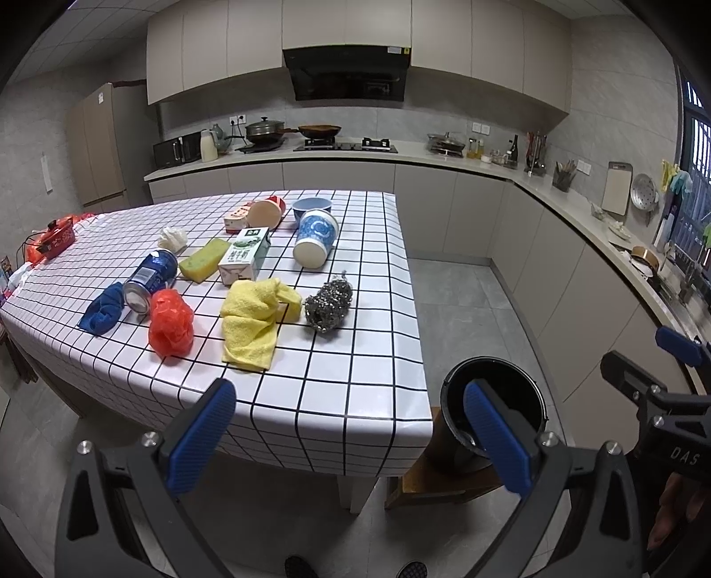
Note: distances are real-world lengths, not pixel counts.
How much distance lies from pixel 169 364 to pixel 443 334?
4.681 ft

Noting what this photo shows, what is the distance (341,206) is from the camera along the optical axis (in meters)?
0.638

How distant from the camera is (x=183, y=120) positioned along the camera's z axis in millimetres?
1810

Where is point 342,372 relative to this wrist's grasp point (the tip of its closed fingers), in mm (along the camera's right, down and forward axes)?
(-4, 37, 146)

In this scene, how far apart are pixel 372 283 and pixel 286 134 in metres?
2.205

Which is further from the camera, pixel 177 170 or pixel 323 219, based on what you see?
pixel 177 170

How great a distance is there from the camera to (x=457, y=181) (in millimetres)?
1605

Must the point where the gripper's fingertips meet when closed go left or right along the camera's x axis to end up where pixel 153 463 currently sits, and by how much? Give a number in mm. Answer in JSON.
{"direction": "left", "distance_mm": 54}

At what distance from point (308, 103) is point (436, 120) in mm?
1055

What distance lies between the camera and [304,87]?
1614 mm

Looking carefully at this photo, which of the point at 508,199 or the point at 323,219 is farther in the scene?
the point at 508,199

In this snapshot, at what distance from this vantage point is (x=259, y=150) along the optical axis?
175.1 centimetres

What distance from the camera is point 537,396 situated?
1.453ft

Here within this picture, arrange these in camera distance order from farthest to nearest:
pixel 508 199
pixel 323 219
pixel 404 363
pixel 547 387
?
pixel 508 199
pixel 547 387
pixel 323 219
pixel 404 363

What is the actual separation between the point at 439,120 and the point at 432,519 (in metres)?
2.557

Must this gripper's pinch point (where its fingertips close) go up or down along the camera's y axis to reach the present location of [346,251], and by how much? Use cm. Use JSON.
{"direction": "up", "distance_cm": 12.3}

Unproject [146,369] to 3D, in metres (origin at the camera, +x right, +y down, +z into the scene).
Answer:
(-0.245, 0.081, 0.260)

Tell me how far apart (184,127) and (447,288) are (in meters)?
2.763

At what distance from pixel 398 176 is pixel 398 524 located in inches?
74.36

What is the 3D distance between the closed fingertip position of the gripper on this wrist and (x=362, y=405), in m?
0.133

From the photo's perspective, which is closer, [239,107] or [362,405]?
[362,405]

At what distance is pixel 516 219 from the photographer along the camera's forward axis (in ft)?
4.973

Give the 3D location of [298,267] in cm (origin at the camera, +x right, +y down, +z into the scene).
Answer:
(-7.6, -5.6, 42.5)

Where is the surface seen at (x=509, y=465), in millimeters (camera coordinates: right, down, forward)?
(51, 51, 63)

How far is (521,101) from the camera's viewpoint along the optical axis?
1456 mm

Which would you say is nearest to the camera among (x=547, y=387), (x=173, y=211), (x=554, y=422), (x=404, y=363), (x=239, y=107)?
(x=404, y=363)

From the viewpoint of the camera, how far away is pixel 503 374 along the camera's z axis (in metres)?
0.521
